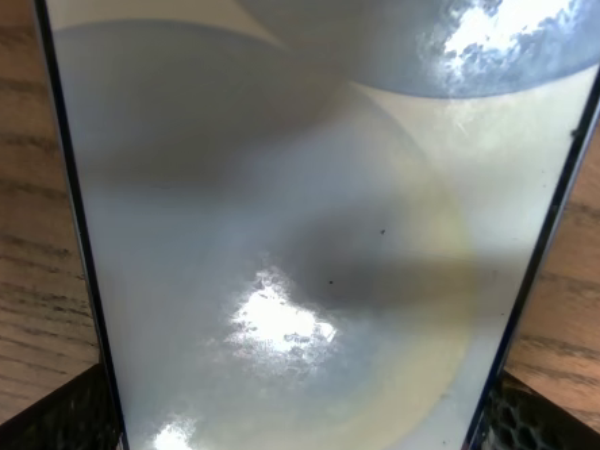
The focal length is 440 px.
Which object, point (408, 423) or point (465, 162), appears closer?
point (465, 162)

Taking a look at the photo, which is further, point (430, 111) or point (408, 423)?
point (408, 423)

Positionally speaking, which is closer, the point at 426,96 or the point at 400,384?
the point at 426,96

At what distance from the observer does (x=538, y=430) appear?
6.9 centimetres

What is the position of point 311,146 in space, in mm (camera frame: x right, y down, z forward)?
(2, -11, 64)

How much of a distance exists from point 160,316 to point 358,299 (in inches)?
1.36

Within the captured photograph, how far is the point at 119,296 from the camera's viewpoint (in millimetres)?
76

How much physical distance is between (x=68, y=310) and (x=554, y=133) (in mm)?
92

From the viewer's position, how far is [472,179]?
2.55 inches

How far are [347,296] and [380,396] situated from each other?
0.076 feet

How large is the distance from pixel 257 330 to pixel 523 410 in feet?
0.159

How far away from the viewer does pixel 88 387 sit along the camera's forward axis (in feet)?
0.263

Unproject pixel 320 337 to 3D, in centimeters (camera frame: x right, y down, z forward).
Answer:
(0.4, 2.0, 7.7)

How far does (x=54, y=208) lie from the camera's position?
0.257ft

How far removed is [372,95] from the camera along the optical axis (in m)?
0.060

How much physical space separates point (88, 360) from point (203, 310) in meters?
0.038

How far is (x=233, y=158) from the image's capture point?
0.065 meters

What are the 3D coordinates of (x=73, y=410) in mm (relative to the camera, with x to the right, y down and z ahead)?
(-38, 31, 74)

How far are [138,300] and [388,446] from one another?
0.189 feet

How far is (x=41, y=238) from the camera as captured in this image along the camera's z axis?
8.1cm

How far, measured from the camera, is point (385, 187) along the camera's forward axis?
0.216 ft
